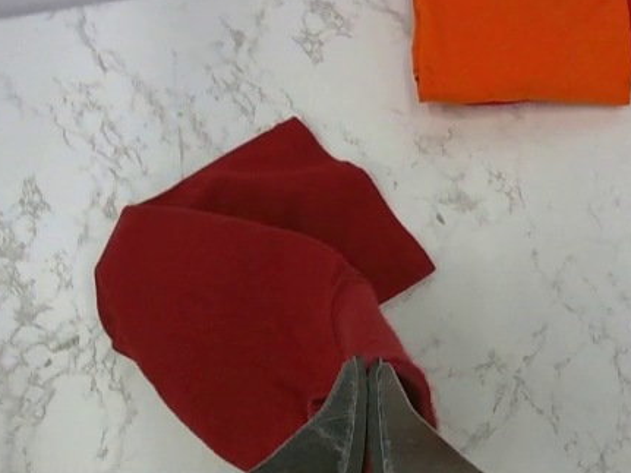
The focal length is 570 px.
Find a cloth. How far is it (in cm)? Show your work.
Pixel: (516, 22)
Edges: (415, 24), (630, 24)
Size in pixels = 630 - 415 = 215 px
Real size ~ 20.4 cm
Distance = focal length * real size / size in pixels = 570 * 20.4 / 215 = 54.1 cm
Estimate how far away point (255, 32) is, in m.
0.622
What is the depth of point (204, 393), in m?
0.457
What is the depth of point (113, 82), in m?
0.604
